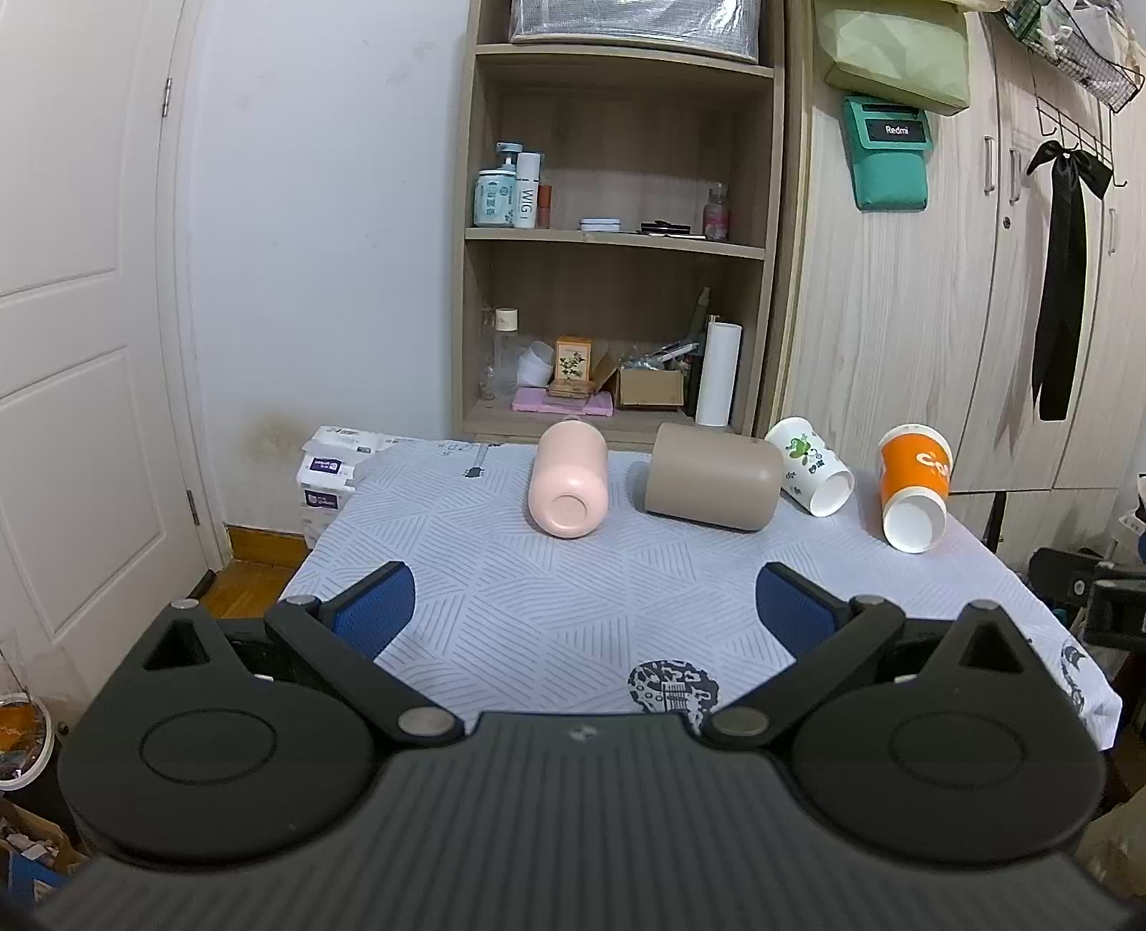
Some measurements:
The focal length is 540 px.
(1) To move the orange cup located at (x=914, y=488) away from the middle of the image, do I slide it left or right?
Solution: right
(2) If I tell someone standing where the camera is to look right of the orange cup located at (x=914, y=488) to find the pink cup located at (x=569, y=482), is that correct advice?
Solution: no
